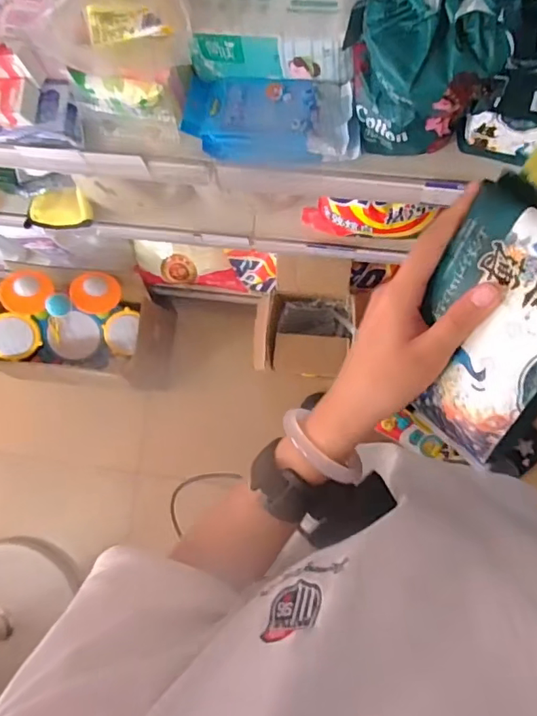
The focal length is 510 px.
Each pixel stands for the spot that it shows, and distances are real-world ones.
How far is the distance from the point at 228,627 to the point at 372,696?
3.37 inches

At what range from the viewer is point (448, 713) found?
19.9cm

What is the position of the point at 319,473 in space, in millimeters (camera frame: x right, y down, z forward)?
(34, 76, 328)

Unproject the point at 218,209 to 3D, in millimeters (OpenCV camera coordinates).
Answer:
(-88, -267, 915)

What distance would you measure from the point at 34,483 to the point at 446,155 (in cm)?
147.2

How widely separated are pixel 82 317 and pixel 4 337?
0.587 feet

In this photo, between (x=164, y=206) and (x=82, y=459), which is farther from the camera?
(x=82, y=459)

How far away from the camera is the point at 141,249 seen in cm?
128.1

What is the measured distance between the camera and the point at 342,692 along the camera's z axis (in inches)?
8.15

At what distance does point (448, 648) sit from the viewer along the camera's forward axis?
22.8 cm

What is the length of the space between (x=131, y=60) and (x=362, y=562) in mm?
582

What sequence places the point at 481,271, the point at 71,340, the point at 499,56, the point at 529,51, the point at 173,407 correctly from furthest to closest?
the point at 173,407 → the point at 71,340 → the point at 529,51 → the point at 499,56 → the point at 481,271

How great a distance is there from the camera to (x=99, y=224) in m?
0.938

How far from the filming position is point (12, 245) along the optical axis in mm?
1327

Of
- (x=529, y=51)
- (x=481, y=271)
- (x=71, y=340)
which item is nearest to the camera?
(x=481, y=271)

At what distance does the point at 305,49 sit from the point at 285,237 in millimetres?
396

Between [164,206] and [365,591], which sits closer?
[365,591]

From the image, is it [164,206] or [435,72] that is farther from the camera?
[164,206]

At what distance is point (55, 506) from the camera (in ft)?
5.098

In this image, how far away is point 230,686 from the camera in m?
0.225

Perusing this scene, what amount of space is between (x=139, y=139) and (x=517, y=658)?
65.6 centimetres

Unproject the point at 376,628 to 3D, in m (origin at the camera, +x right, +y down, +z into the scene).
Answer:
(0.051, 0.127, 0.234)

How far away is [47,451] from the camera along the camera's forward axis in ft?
5.160
